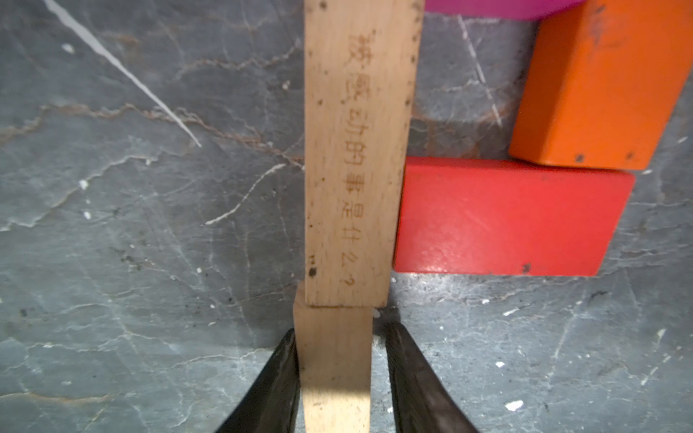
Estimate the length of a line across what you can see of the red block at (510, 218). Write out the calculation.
Real size: about 5.9 cm
Edges: (400, 214), (617, 222)
Apparent size = sqrt((617 - 400)^2 + (222 - 214)^2) = 217 px
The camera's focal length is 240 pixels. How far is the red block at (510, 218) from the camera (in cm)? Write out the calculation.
Distance = focal length * real size / apparent size = 240 * 5.9 / 217 = 6.5 cm
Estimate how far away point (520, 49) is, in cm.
6.4
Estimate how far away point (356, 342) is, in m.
0.076
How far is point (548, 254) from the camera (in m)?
0.068
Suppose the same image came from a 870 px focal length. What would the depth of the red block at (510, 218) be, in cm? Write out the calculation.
Distance = focal length * real size / apparent size = 870 * 5.9 / 217 = 23.7 cm
